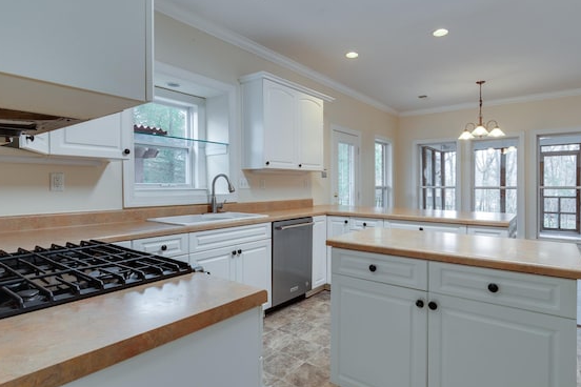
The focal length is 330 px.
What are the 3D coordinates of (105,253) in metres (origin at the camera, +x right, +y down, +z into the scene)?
(-0.66, 0.22, 1.25)

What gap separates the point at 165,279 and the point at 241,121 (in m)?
2.59

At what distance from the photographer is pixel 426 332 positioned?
1522mm

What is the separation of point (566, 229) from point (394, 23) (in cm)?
466

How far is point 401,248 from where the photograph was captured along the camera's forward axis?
1596 millimetres

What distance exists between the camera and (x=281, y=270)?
3.05 meters

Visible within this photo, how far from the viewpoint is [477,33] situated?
10.2 feet

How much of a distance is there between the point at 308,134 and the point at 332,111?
1.12 m

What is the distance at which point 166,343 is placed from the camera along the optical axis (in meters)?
0.72

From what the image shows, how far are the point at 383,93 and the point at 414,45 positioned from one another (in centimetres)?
181

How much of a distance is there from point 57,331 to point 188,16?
2.84 m

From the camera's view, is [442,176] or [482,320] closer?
[482,320]

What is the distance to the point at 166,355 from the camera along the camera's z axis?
729 millimetres

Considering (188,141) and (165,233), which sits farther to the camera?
(188,141)

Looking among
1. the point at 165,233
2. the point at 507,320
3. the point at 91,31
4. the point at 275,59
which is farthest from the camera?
the point at 275,59

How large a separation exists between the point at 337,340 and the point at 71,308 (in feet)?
4.49

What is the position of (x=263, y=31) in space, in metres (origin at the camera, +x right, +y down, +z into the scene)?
(-0.25, -1.55, 3.16)

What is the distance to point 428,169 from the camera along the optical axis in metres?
6.50

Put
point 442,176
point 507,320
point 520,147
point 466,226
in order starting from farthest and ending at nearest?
point 442,176
point 520,147
point 466,226
point 507,320

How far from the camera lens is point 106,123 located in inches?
86.1

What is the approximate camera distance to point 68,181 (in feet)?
7.56

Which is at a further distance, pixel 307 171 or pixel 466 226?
pixel 307 171

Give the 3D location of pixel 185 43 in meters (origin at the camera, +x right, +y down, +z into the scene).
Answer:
(-0.90, -1.29, 2.90)
